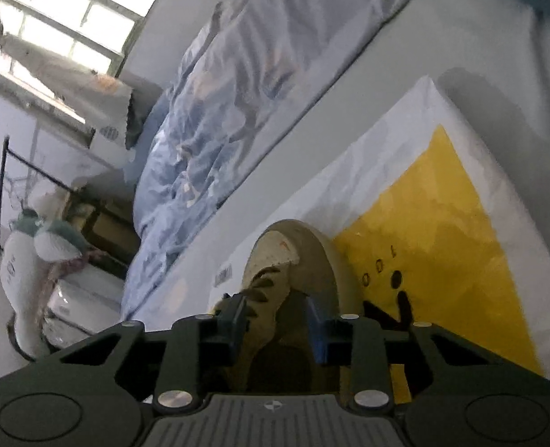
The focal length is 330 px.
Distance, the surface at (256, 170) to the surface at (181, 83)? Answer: 75.7 centimeters
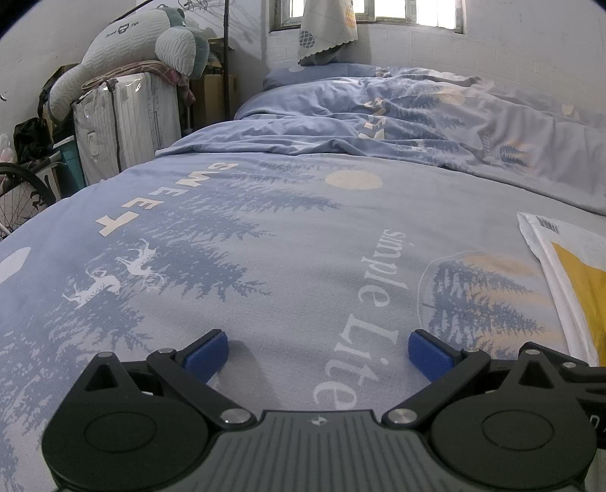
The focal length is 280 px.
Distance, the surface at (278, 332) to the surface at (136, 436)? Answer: 11.0 centimeters
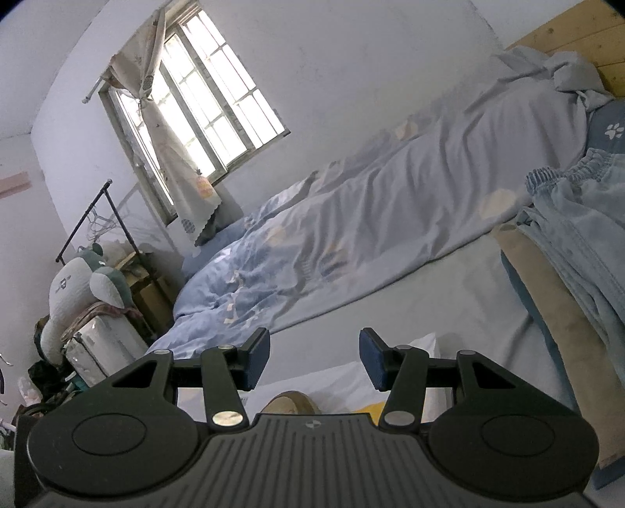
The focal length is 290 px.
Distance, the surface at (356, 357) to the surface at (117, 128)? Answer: 201.1 centimeters
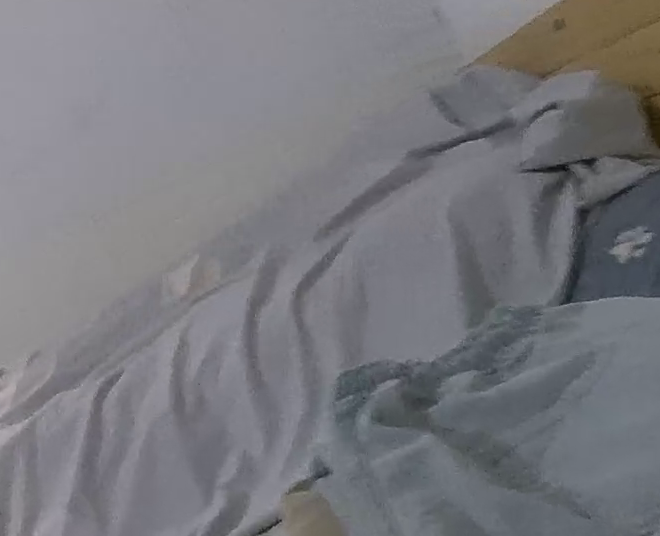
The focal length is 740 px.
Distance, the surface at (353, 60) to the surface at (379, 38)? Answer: 8.0 centimeters
